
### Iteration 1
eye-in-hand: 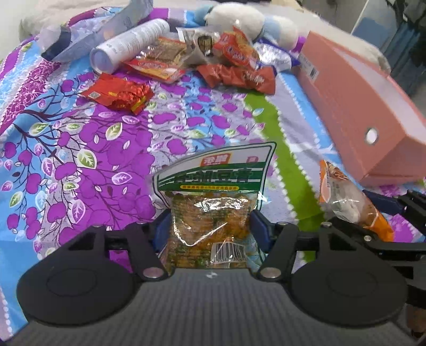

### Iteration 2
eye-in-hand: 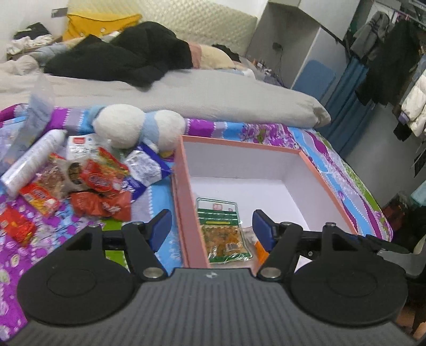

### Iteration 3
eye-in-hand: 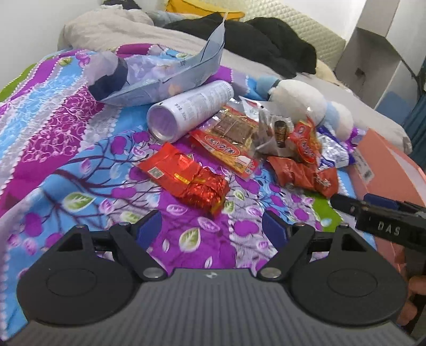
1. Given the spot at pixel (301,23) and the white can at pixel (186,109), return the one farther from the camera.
The spot at pixel (301,23)
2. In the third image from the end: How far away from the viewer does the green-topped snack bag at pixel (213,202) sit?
15.5 centimetres
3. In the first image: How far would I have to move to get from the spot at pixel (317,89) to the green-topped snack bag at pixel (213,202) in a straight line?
31.2 centimetres
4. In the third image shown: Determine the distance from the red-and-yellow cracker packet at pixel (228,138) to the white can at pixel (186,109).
8.4 centimetres
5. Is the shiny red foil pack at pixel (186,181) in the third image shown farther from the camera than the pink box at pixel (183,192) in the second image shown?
Nope
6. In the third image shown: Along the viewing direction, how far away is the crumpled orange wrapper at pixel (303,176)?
29.0 centimetres
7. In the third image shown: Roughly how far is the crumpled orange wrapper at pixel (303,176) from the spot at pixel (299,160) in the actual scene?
3.5 centimetres
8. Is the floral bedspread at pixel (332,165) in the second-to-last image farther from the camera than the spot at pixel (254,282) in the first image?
Yep
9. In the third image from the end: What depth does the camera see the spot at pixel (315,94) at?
32.8 centimetres
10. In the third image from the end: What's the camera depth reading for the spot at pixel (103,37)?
25.5 centimetres
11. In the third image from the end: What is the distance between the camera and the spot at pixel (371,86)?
19.6 centimetres
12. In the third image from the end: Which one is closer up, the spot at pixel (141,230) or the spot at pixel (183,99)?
The spot at pixel (141,230)
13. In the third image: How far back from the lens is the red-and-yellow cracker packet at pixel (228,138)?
31.0 centimetres
